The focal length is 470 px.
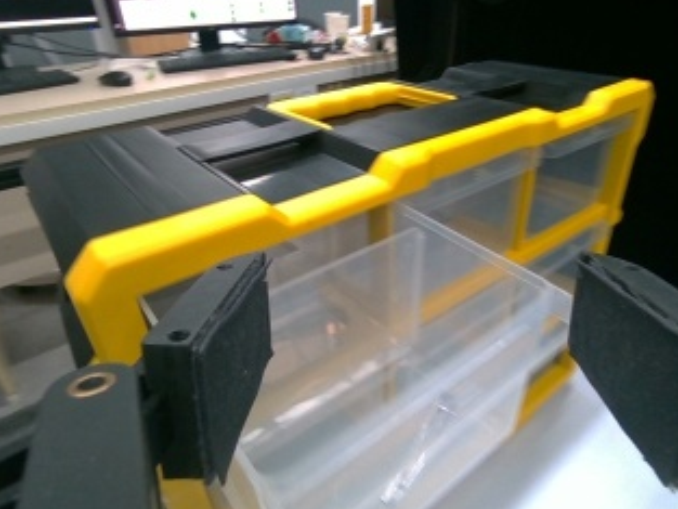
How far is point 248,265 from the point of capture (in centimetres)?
10.0

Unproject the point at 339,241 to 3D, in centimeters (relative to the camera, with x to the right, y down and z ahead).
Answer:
(0.1, -0.7, 23.9)

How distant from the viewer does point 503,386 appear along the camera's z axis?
182mm

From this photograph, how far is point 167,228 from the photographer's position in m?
0.17

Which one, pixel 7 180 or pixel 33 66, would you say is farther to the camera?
pixel 33 66

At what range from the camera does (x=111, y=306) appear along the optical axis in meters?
0.16

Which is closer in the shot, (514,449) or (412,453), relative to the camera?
(412,453)

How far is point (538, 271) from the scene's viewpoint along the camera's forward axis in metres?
0.35

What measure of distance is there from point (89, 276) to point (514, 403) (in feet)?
0.55

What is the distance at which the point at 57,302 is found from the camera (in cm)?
179.5

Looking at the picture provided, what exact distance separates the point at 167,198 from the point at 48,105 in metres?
1.26

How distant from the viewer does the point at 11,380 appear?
1.41 m

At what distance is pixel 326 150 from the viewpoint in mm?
248

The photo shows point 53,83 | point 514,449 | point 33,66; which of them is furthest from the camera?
point 33,66

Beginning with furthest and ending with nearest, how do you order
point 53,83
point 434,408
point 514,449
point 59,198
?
point 53,83, point 514,449, point 59,198, point 434,408

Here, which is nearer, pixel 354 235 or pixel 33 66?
pixel 354 235

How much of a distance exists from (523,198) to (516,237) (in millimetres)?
30

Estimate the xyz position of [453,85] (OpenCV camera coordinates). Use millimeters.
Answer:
(88, -129, 354)

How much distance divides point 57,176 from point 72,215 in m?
0.05

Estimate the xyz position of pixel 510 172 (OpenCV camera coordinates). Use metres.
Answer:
(0.101, -0.048, 0.269)

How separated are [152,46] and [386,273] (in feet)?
6.66

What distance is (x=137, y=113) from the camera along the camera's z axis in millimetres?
1269

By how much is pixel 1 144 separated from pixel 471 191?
123.9cm
